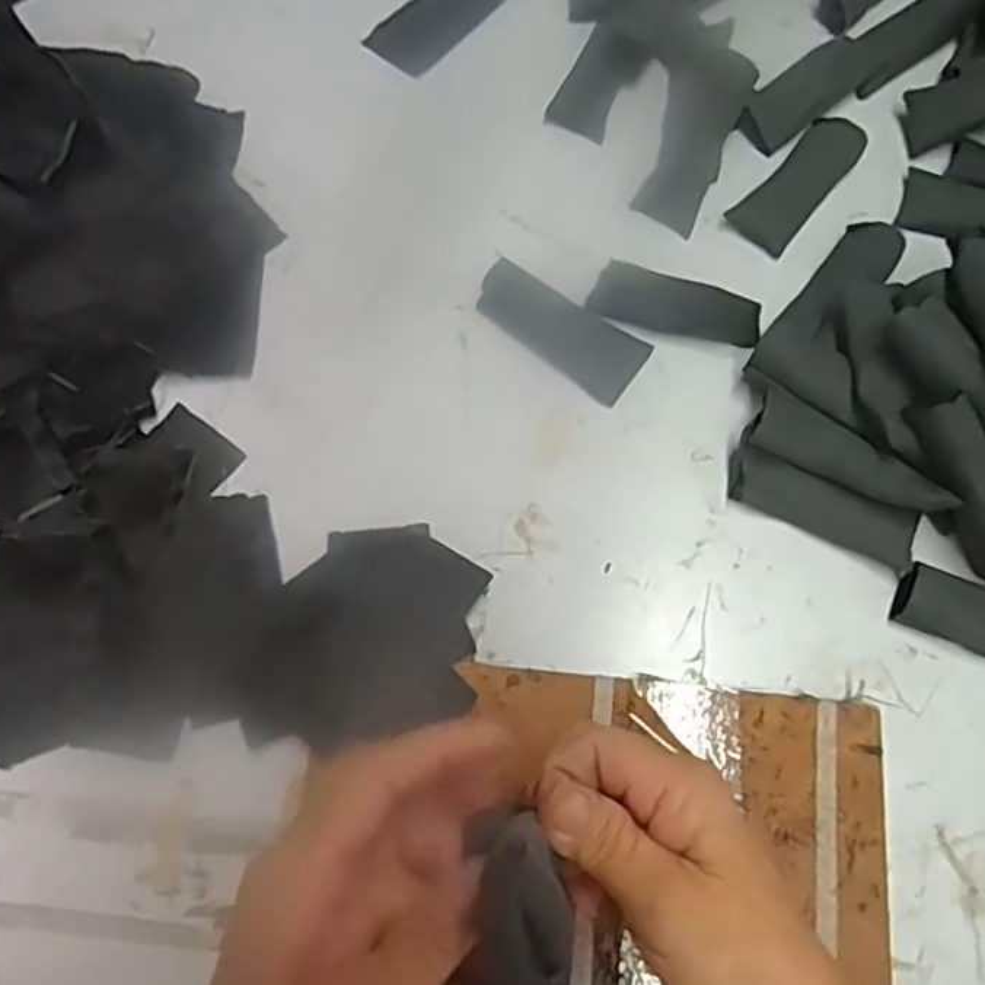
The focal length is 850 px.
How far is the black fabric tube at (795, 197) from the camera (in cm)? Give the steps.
Edges: (847, 119), (748, 241)
Actual size ~ 10.0 cm
Size in the image = sqrt((847 - 748)**2 + (241 - 119)**2) = 157 px
Distance from the camera = focal length * actual size / size in the image = 850 * 10.0 / 157 = 54.1 cm
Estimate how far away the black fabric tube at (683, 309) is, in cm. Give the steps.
Edges: (593, 286), (759, 330)
Actual size ~ 10.2 cm
Size in the image = sqrt((759 - 593)**2 + (330 - 286)**2) = 172 px
Distance from the camera = focal length * actual size / size in the image = 850 * 10.2 / 172 = 50.4 cm
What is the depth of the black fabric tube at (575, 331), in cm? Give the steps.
Edges: (480, 286), (633, 377)
Actual size ~ 10.5 cm
Size in the image = sqrt((633 - 480)**2 + (377 - 286)**2) = 178 px
Distance from the camera = focal length * actual size / size in the image = 850 * 10.5 / 178 = 50.1 cm
